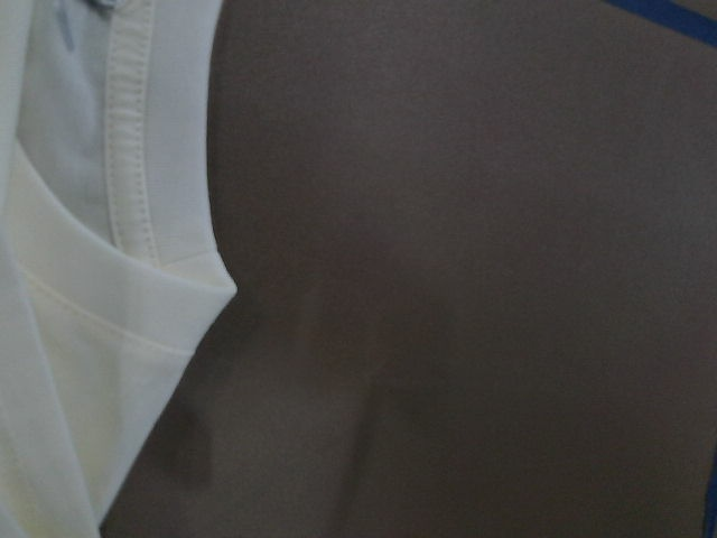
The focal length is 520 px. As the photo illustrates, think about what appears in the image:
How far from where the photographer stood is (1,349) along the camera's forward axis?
14.9cm

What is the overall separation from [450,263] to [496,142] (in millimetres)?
48

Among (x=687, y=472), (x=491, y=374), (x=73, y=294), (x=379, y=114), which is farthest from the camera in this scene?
(x=687, y=472)

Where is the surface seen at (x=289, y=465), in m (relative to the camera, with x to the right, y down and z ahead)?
(-0.024, 0.068, 0.177)

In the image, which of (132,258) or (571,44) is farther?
(571,44)

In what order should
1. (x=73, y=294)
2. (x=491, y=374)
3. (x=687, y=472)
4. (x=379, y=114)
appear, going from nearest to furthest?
1. (x=73, y=294)
2. (x=379, y=114)
3. (x=491, y=374)
4. (x=687, y=472)

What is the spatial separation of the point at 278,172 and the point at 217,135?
0.071 feet

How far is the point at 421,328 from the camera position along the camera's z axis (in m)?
0.187

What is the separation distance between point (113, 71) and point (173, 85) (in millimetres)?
16

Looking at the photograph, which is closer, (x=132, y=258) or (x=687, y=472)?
(x=132, y=258)

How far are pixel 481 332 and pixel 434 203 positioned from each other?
0.170 ft

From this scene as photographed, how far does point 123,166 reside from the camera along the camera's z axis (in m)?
0.154

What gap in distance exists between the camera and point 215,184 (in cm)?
16.3

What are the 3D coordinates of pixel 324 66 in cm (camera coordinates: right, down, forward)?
(-1.2, -6.6, 17.0)

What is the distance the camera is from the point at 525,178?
0.195 meters

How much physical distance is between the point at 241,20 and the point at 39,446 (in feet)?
0.470

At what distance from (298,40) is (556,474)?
190 mm

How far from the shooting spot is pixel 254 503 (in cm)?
17.4

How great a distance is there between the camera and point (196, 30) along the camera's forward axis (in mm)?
156

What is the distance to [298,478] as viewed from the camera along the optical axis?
0.178 meters

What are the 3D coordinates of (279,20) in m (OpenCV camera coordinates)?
(-0.026, -0.079, 0.165)

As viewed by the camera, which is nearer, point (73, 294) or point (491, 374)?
point (73, 294)

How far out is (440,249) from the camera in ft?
0.614
